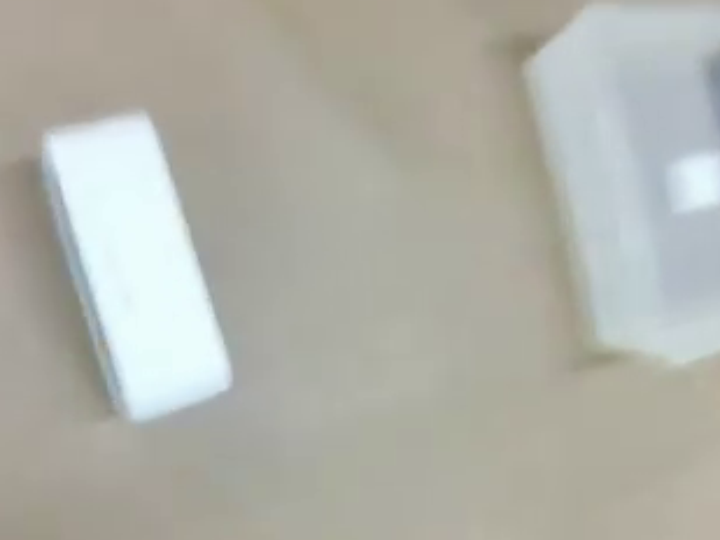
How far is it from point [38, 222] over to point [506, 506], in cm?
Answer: About 31.7 centimetres
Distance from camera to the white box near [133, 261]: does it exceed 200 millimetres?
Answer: Yes
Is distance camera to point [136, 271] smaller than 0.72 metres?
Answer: Yes
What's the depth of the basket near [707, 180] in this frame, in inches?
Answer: About 23.2 inches
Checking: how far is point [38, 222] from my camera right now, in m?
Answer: About 0.412 metres
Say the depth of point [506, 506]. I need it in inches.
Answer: About 19.5 inches
